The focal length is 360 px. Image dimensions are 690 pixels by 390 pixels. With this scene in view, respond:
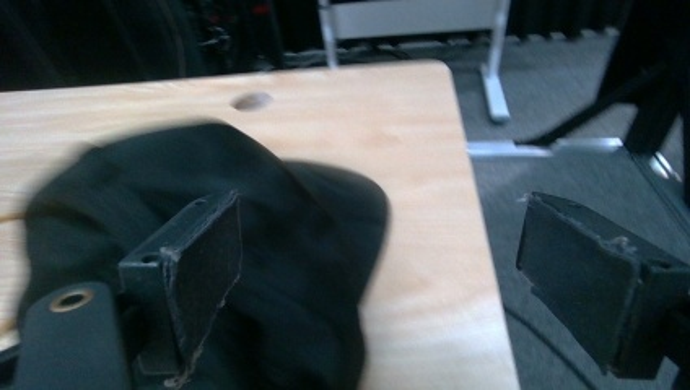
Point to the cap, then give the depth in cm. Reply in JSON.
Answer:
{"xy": [316, 220], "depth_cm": 23.9}

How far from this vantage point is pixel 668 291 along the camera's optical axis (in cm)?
6.0

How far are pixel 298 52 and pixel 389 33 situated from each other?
0.780m

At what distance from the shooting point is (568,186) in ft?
3.571

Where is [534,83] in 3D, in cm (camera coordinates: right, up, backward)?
(86.1, 50.3, -159.2)

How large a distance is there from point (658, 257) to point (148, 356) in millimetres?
95

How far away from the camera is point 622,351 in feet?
0.212

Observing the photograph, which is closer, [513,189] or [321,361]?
[321,361]

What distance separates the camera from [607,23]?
1.864m

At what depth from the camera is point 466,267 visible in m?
0.228

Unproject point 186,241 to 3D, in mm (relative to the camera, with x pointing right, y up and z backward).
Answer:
(-31, -9, -69)

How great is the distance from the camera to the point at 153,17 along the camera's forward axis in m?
1.456

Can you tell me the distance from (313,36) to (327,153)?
2.048m

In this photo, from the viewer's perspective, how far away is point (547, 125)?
1.337 meters

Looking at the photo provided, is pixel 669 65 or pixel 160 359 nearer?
pixel 160 359

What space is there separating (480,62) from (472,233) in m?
1.831

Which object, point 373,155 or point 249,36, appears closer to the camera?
point 373,155

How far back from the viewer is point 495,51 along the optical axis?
1.562m
